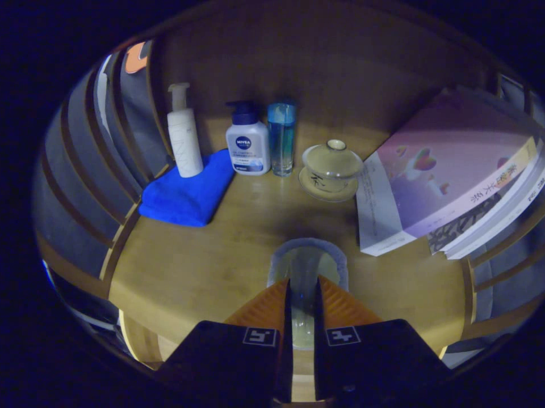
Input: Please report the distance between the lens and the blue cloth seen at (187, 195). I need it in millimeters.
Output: The depth is 244 mm.
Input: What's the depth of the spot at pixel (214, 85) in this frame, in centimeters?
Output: Looks like 19.8 cm.
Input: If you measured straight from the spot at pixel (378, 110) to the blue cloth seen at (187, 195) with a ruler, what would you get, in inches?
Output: 11.7 in
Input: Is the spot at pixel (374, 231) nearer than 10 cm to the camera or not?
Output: No
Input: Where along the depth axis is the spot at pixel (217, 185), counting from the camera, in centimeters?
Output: I'd estimate 26.3 cm.
